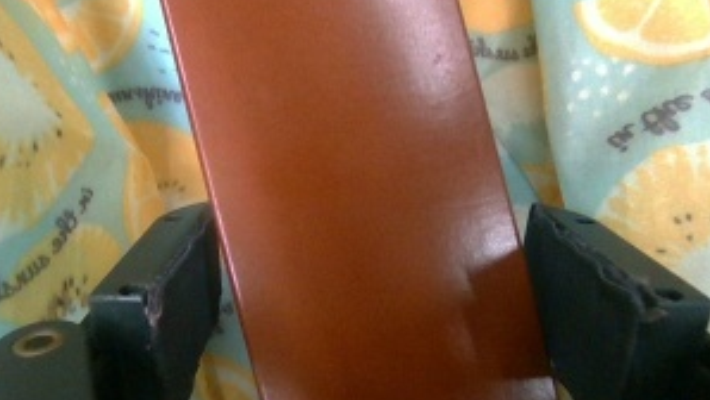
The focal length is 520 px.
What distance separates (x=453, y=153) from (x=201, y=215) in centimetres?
4.5

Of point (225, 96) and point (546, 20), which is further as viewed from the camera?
point (546, 20)

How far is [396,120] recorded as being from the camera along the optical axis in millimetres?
87

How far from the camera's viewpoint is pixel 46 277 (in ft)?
0.270

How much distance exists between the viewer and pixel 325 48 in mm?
86

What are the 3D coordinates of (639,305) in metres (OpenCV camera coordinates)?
(0.034, 0.013, 0.065)

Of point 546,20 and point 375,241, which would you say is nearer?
point 375,241

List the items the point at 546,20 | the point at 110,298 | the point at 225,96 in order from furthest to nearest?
the point at 546,20 > the point at 225,96 > the point at 110,298

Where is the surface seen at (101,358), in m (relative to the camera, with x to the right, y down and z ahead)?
(-0.033, 0.021, 0.065)

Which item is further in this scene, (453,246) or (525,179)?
(525,179)

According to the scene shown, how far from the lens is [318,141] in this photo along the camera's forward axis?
8.5 centimetres

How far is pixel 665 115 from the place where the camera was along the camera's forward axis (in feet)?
0.300

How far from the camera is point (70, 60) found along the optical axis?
0.106 metres

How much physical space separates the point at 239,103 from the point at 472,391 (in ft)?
0.198

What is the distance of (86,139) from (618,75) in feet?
0.318

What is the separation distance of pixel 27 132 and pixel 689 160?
0.103 meters

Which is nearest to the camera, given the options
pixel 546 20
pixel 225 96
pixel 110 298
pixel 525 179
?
pixel 110 298

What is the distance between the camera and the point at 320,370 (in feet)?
0.270

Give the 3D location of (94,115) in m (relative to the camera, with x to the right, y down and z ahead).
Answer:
(-0.052, -0.017, 0.100)

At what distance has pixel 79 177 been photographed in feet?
0.291

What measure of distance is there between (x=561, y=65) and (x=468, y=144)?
0.032 m

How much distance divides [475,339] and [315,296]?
0.089 ft

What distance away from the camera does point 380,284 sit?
0.084 metres
